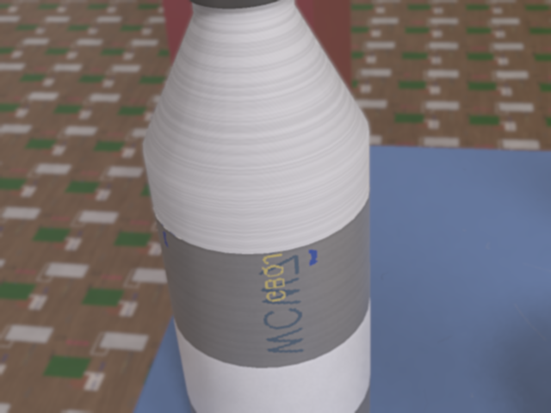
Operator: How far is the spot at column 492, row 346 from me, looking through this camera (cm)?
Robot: 33.2
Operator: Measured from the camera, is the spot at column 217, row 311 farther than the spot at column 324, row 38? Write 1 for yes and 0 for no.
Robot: 0
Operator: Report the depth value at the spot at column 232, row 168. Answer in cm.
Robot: 20.5
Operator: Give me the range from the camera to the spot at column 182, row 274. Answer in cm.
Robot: 23.2
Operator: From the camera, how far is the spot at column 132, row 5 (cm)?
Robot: 287.9
